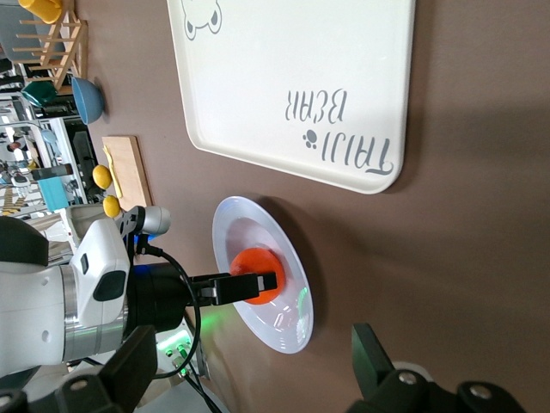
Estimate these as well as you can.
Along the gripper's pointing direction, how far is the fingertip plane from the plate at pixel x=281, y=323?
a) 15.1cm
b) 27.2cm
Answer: b
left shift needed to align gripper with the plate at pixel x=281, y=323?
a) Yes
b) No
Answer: b
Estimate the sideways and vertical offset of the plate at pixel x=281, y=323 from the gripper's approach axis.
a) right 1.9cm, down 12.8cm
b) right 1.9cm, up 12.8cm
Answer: a
